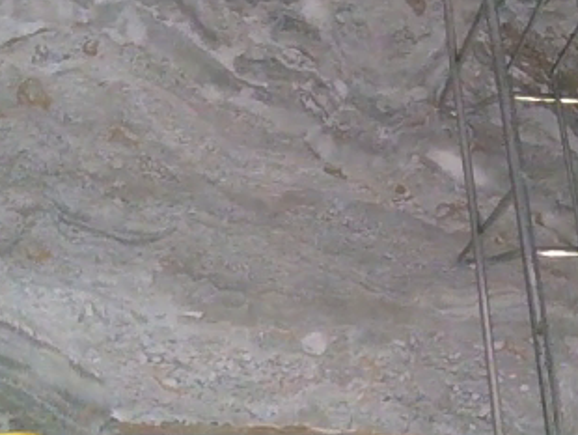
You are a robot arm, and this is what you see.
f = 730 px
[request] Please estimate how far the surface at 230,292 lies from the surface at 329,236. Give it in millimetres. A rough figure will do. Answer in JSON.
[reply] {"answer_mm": 52}
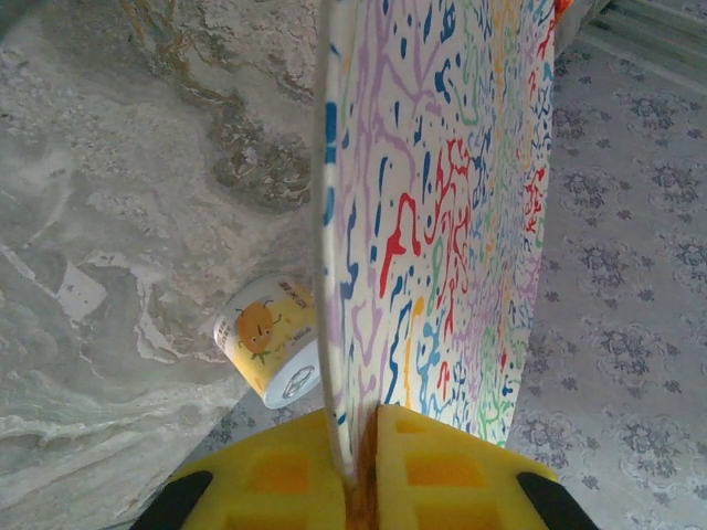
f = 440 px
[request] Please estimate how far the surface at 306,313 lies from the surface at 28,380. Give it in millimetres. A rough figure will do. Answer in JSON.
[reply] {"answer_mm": 154}
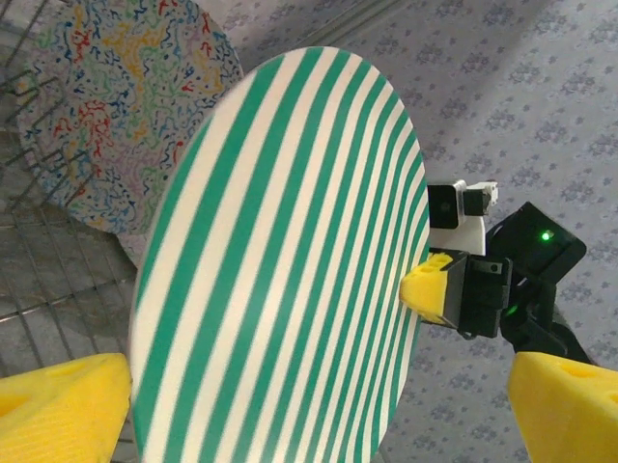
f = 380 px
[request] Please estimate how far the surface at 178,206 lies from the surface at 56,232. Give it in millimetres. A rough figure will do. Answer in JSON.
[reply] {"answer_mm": 372}
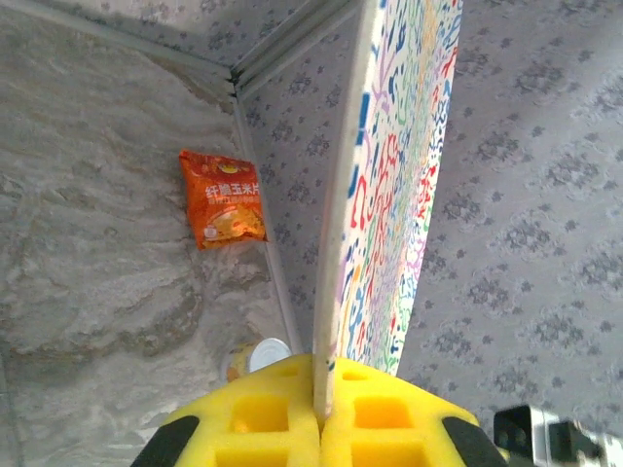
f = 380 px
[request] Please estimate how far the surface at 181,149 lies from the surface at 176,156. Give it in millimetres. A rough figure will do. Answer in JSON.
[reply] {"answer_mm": 15}
